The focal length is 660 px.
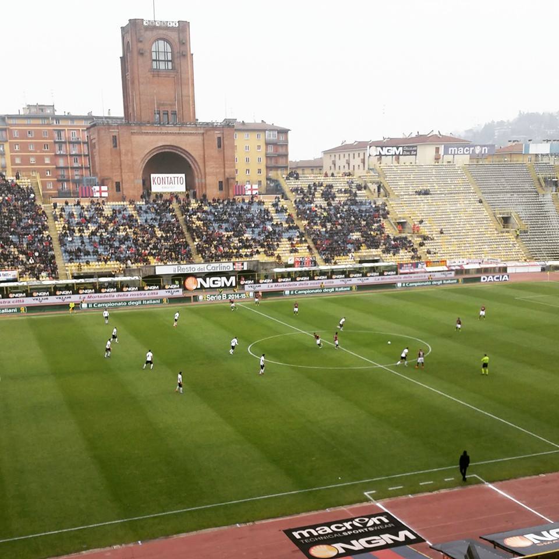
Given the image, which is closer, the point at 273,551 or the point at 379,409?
the point at 273,551

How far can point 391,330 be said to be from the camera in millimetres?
46406

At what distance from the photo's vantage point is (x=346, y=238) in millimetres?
77312

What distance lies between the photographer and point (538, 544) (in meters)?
15.7

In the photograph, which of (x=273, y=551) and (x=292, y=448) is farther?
(x=292, y=448)

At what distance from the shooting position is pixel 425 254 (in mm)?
78875

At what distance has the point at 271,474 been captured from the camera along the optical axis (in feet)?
76.8

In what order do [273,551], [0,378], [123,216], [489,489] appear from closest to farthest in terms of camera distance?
1. [273,551]
2. [489,489]
3. [0,378]
4. [123,216]

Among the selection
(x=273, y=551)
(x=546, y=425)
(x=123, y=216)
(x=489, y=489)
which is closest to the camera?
(x=273, y=551)

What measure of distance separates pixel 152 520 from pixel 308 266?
166ft

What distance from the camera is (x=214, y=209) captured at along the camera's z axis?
257 feet

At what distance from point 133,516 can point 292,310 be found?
1401 inches

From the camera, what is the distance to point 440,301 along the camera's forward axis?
5825cm

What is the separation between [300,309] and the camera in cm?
5581

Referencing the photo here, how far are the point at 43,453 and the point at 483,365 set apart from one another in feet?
72.6

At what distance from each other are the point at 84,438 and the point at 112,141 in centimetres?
5767

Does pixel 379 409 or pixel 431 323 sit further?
pixel 431 323

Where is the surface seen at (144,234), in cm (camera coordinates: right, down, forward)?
(-1455, -481, 7088)

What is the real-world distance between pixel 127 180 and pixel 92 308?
25999 mm

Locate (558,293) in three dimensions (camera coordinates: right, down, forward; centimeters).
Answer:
(2595, 127, 6103)

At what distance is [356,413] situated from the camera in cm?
2938

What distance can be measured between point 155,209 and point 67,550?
194 feet

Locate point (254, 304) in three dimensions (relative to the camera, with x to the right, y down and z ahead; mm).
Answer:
(-2270, 2218, 58844)
